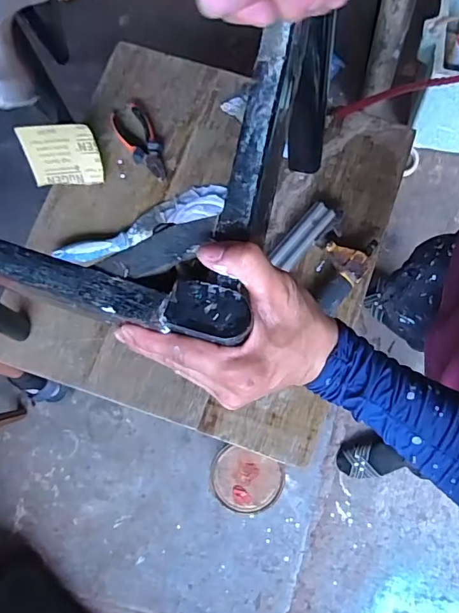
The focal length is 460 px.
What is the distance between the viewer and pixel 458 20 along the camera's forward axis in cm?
109.1

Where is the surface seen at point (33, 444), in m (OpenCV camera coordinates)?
(-0.502, 0.374, 1.205)

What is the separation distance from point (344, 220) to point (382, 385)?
0.490 meters

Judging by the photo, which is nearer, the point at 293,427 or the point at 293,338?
the point at 293,338

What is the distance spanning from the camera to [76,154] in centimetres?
80.8

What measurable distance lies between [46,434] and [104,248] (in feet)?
2.214

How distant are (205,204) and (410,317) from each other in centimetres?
39.7

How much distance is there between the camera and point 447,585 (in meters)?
1.107

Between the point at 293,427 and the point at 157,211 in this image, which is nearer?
the point at 293,427

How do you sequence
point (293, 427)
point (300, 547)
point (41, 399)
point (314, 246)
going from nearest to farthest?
point (293, 427)
point (314, 246)
point (300, 547)
point (41, 399)

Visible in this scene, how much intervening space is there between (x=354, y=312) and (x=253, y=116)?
44.5cm

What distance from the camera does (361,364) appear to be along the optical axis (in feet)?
1.051

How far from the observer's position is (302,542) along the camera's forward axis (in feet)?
3.541

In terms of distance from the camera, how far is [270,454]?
65.7cm

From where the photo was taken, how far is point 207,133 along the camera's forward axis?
833 millimetres

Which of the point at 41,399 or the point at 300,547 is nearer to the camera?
the point at 300,547

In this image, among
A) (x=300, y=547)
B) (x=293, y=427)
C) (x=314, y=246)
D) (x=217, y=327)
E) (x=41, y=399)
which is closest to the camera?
(x=217, y=327)

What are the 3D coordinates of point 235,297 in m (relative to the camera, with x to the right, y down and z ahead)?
(0.006, -0.002, 0.291)

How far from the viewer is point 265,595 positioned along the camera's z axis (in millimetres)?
1055

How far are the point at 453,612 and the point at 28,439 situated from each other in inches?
48.21

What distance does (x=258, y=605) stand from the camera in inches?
41.26

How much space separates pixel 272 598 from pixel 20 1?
3.986ft

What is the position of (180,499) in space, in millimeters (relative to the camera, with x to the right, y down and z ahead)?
(-119, 503, 1122)
